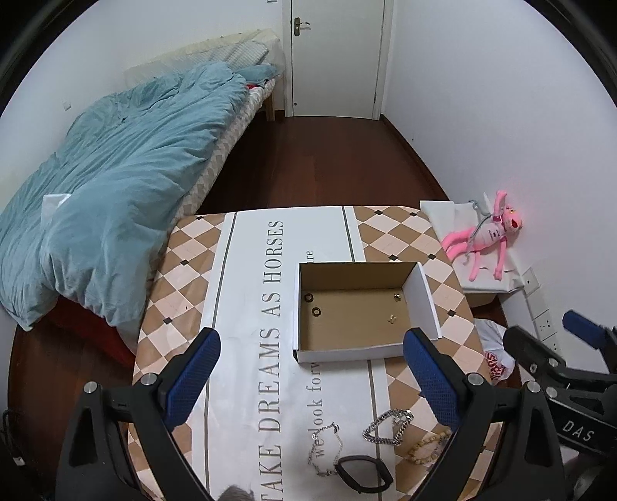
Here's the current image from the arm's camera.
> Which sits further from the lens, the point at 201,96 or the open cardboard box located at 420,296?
point at 201,96
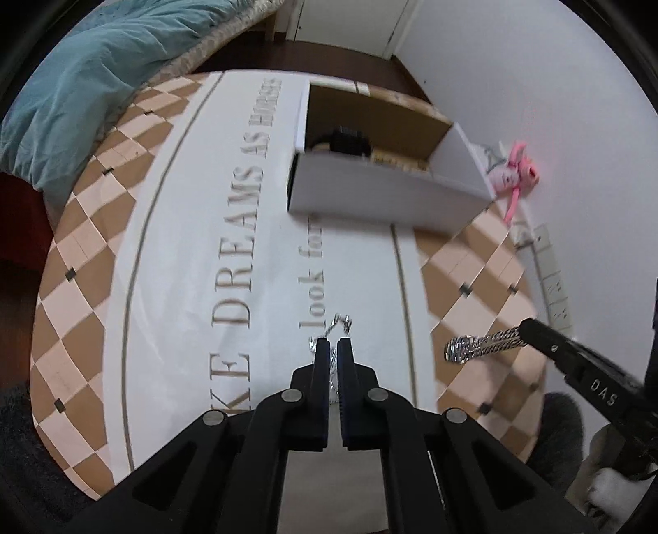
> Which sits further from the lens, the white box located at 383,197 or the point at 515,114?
point at 515,114
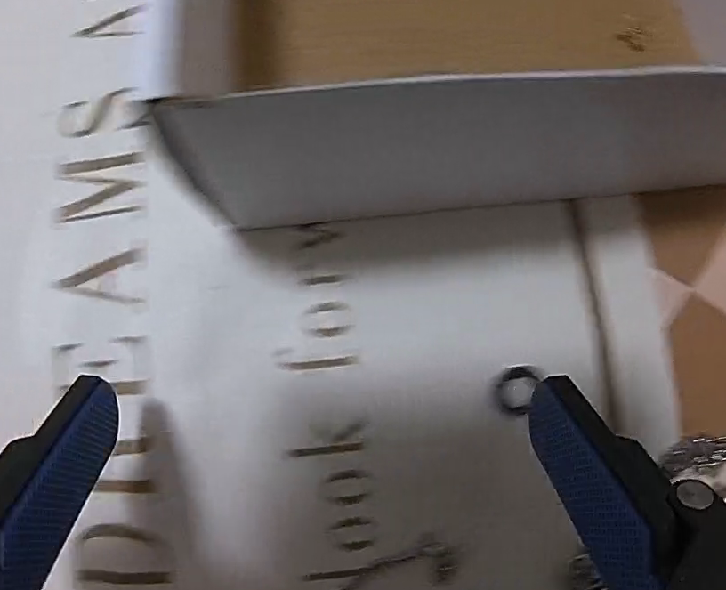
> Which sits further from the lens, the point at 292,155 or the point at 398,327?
point at 398,327
